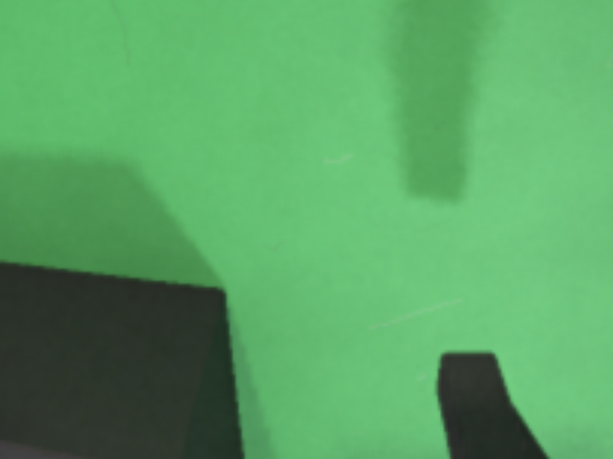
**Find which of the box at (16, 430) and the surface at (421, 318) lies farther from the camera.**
The surface at (421, 318) is the more distant one.

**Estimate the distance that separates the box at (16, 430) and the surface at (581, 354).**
Roughly 11.4 centimetres in a straight line.

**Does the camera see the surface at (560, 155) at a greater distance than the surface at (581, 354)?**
No

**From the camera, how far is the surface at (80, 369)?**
The camera is 13.6 centimetres from the surface at (80, 369).

